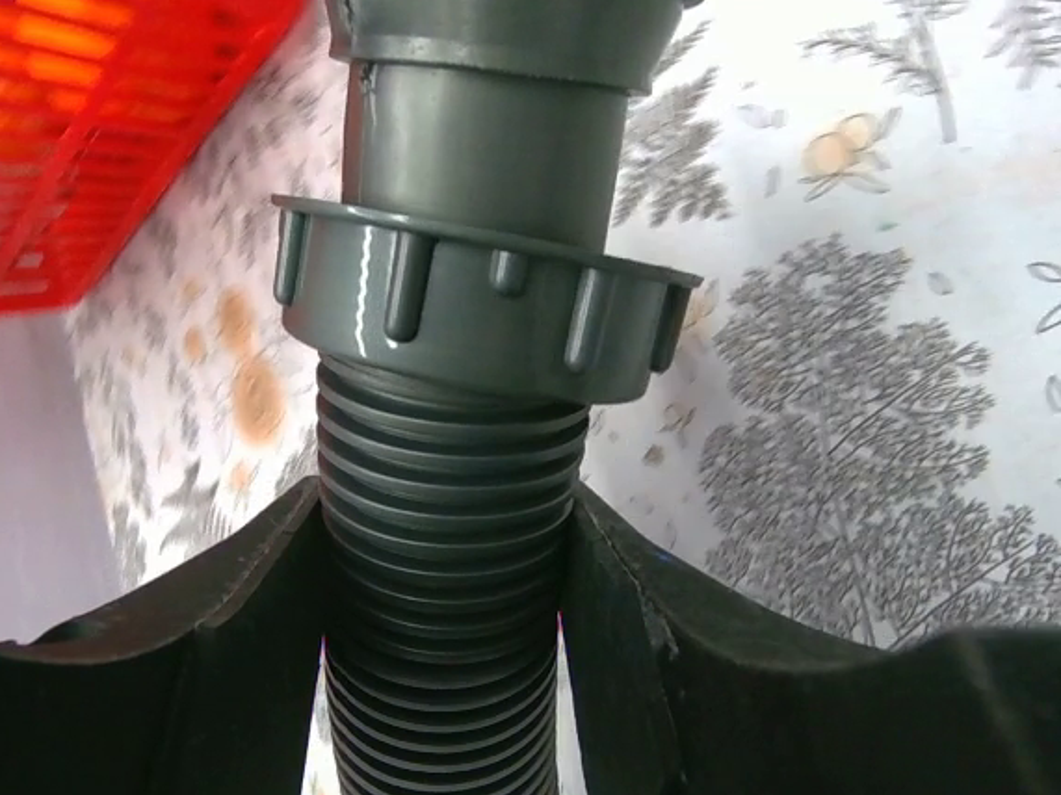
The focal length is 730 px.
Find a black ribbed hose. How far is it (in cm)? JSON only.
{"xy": [448, 483], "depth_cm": 10.5}
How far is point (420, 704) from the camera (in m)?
0.118
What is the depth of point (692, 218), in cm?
20.2
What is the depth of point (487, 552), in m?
0.111
